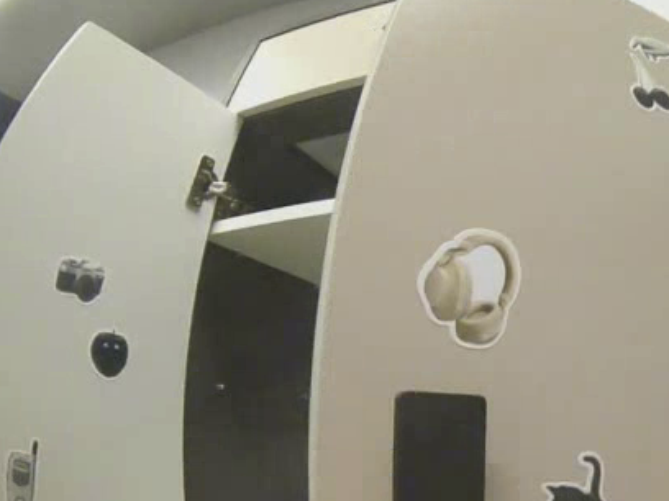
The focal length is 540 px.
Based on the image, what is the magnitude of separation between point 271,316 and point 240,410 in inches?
5.09

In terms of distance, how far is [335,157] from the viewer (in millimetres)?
690

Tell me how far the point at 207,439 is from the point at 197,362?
8.9cm

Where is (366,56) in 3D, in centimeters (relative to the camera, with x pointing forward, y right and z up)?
(50.4, 1.3, 22.2)

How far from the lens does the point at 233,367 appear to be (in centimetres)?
56.3

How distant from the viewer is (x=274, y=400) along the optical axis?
616mm

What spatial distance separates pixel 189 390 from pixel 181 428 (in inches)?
1.70

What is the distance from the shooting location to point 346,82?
50.8cm

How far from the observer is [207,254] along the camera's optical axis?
550 millimetres

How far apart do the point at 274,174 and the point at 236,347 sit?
230mm

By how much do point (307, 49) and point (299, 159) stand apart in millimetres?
168

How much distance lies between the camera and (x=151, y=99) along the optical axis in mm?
480

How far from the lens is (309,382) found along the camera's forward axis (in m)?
0.68

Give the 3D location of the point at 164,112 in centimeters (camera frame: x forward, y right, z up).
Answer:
(49.5, -18.0, 16.0)

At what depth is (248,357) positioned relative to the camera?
0.59 metres

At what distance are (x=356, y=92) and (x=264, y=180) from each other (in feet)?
0.54

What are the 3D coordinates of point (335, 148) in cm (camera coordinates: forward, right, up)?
(66.4, -0.7, 14.6)

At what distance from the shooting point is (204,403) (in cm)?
51.7
